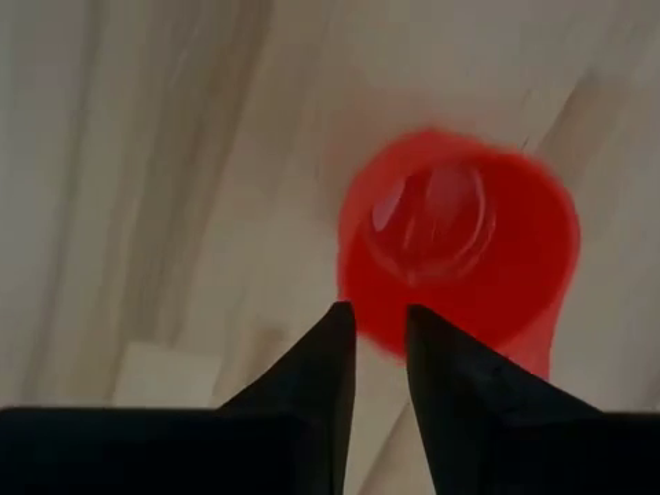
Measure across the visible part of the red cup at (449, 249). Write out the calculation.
True span ≈ 8.1 cm
Endpoints: (339, 223), (569, 279)
Span in the image = sqrt((569 - 339)^2 + (279 - 223)^2) = 237 px
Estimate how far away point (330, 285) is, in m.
0.186
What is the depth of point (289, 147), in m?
0.159
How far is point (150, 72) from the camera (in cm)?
14.3
